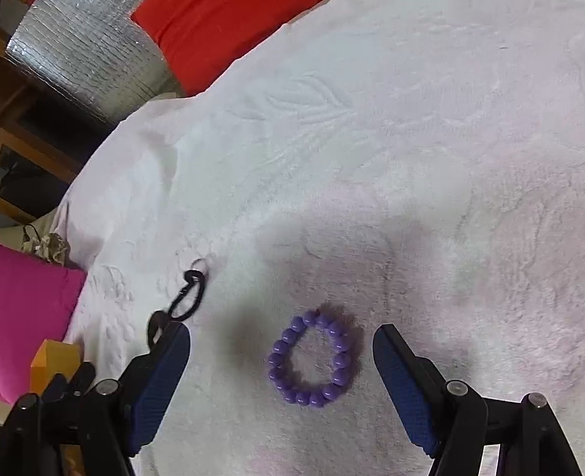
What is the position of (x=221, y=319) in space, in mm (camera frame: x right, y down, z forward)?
(-55, 63, 228)

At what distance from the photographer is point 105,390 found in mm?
65

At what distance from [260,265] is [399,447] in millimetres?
155

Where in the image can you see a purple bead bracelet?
(313, 360)

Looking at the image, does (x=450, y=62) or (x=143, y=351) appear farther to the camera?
(x=143, y=351)

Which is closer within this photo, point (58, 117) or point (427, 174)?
point (427, 174)

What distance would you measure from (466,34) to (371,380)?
293 mm

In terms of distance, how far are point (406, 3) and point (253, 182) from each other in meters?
0.299

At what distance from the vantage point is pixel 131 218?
1.522 ft

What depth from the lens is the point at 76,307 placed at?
0.499 m

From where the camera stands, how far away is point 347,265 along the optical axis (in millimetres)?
182

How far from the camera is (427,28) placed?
0.755 ft

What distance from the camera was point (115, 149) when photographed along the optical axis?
54.3 centimetres

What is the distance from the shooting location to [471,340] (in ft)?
0.405

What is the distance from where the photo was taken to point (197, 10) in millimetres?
560

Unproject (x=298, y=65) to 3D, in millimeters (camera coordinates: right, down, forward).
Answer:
(10, -214, 334)

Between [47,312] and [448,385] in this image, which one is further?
[47,312]

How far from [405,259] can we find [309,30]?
1.282 ft
